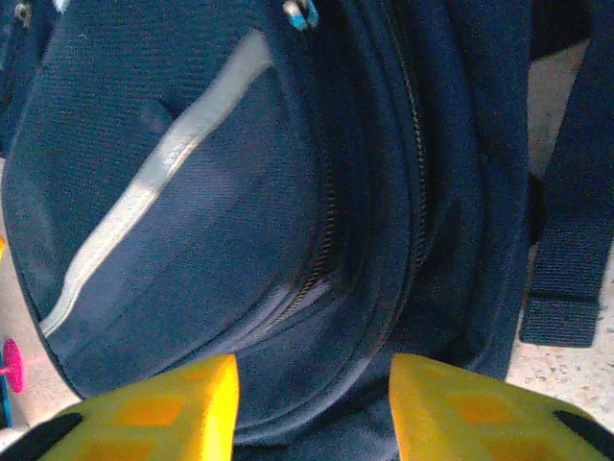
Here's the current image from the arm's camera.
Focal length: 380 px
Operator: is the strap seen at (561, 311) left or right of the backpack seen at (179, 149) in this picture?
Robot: right
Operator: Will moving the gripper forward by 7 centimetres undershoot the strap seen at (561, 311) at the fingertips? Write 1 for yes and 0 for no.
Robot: 0
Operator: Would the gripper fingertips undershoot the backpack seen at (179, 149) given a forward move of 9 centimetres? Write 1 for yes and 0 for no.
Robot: 0
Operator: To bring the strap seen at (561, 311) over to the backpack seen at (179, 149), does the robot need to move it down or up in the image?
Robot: up
